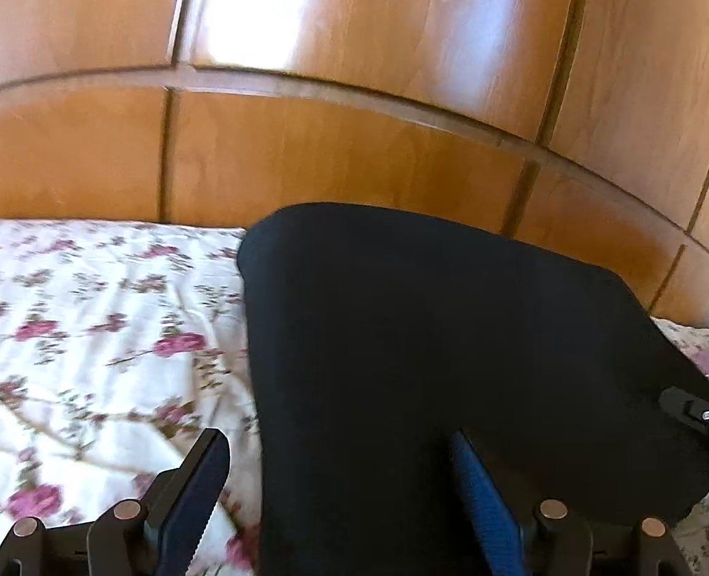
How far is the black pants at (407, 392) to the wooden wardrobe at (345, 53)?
Estimated: 29.9 cm.
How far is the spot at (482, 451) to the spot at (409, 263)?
Estimated: 11.6 cm.
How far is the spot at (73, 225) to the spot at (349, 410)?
Estimated: 32.2 cm.
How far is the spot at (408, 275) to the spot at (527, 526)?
Estimated: 13.8 cm.
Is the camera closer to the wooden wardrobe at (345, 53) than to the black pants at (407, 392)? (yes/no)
No
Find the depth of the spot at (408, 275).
18.7 cm or so.
